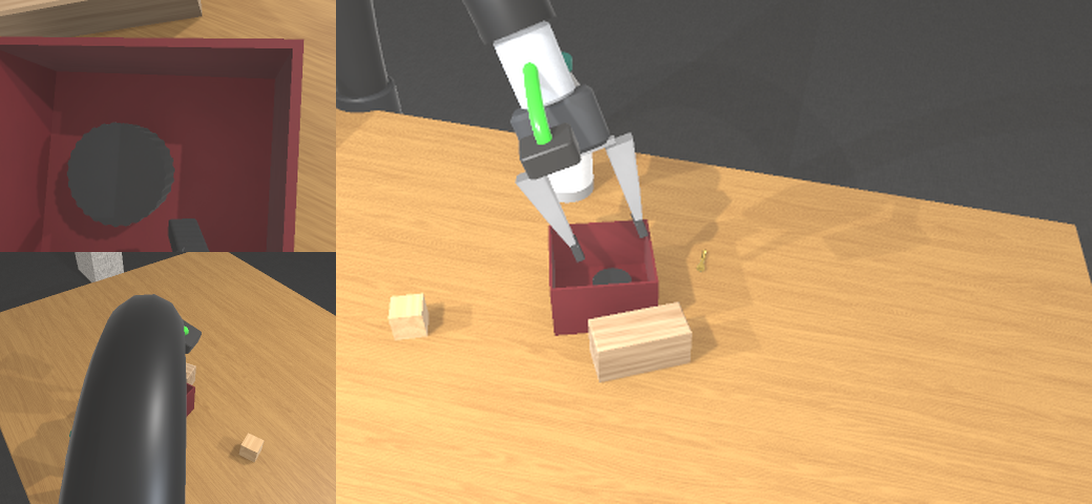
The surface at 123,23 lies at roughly 8 inches from the camera.
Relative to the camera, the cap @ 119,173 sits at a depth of 7 inches.
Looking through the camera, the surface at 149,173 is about 7 inches away.
